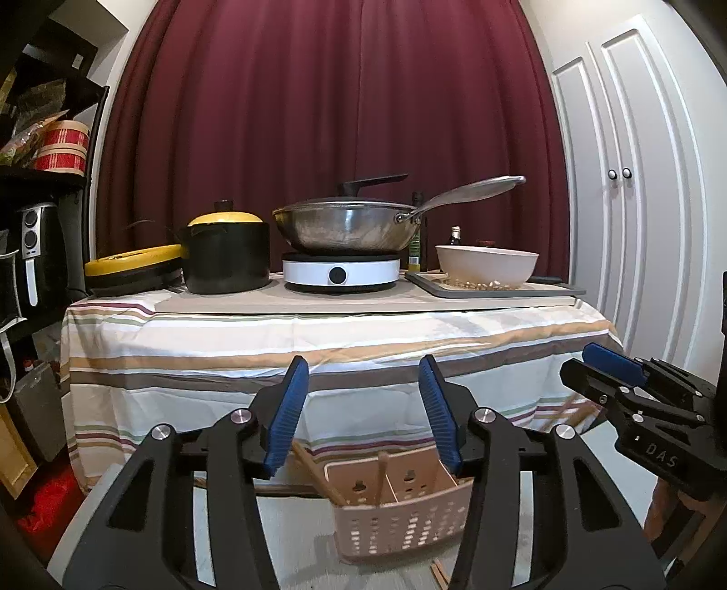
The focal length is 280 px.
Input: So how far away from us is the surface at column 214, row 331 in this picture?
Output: 40.6cm.
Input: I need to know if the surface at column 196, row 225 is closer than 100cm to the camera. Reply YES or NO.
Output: YES.
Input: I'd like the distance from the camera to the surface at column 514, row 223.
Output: 91.5cm.
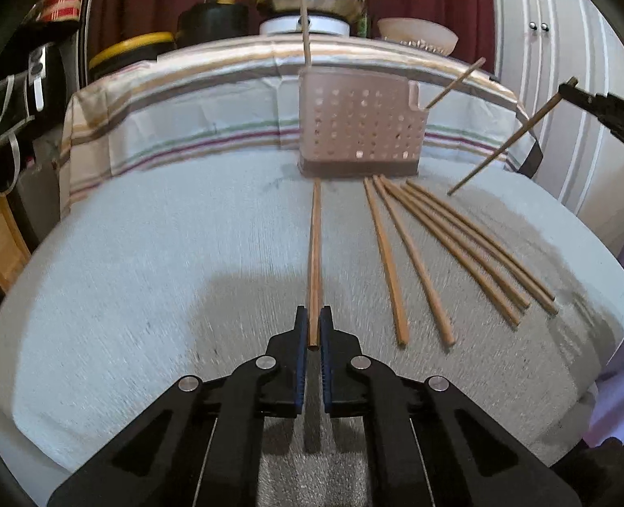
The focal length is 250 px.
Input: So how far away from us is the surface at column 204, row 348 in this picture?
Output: 13.2cm.
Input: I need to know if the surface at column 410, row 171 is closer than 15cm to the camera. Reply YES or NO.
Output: NO.
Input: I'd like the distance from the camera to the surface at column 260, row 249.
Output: 20.5cm.
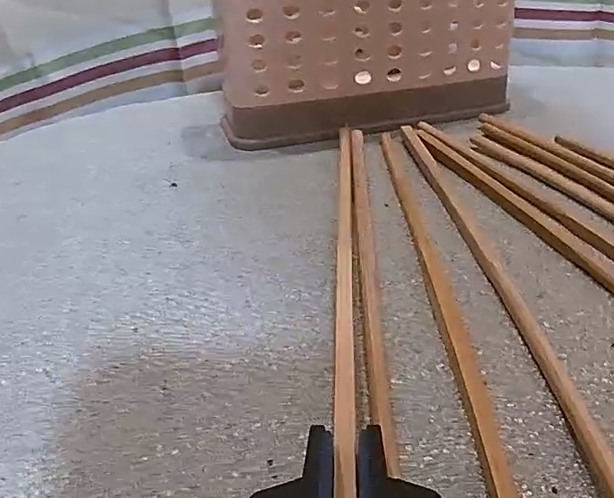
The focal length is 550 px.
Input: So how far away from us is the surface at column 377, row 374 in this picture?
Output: 15.8cm.
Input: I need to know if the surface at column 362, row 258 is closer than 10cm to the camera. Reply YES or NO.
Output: NO.
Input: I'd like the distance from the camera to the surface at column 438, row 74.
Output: 31.6cm.
